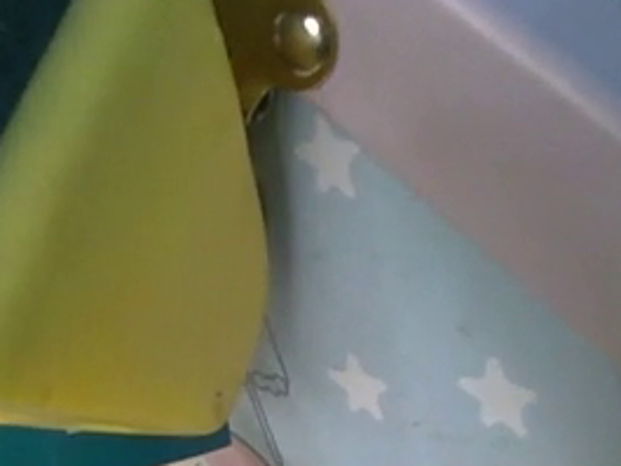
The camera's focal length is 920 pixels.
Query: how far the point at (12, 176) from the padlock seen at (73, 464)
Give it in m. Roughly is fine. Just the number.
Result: 0.03
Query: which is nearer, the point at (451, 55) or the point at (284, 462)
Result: point at (451, 55)
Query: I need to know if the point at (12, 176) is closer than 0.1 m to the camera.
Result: yes
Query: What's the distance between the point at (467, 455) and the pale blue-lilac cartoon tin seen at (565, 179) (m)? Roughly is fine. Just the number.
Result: 0.04
